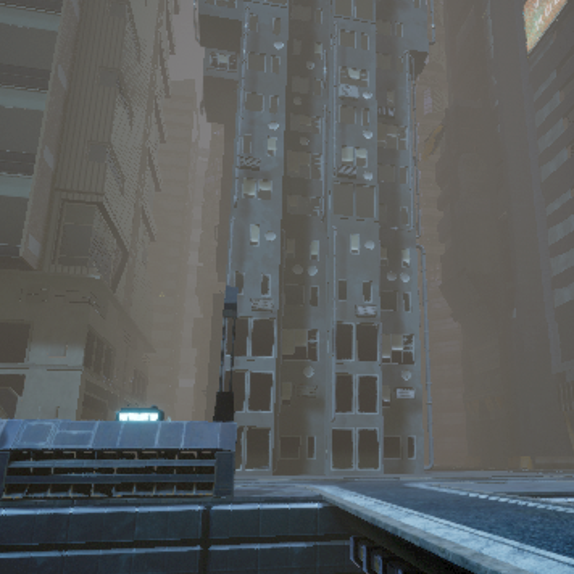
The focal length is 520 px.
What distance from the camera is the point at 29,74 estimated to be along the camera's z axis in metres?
35.7

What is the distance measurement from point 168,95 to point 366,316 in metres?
45.0

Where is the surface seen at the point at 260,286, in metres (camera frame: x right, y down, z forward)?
(-1.32, 0.05, 29.97)

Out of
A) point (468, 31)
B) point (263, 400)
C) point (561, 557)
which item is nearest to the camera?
point (561, 557)

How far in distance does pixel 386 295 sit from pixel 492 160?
84.2ft

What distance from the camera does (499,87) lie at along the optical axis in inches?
1957

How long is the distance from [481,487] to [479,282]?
3222 cm

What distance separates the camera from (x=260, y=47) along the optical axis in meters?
35.0

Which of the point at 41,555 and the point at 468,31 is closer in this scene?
the point at 41,555

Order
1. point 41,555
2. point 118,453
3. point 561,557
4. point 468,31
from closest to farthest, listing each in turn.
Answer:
1. point 561,557
2. point 41,555
3. point 118,453
4. point 468,31

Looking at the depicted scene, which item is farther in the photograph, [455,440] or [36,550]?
[455,440]

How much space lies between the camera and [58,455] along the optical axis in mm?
13801

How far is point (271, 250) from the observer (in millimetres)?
30719

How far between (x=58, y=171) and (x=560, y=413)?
41.6 metres

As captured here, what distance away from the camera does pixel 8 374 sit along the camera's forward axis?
107 feet

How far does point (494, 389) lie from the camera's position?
4280 cm

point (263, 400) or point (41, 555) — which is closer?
point (41, 555)

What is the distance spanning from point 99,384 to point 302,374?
15400mm

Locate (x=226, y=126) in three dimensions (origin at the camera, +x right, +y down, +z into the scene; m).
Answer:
(-5.09, -14.36, 48.96)

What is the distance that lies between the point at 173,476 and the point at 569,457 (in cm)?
3611

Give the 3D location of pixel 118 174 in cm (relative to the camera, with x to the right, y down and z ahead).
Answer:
(-1239, -831, 4175)

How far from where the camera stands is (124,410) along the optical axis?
15.7 metres

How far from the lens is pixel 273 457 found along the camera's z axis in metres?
28.5
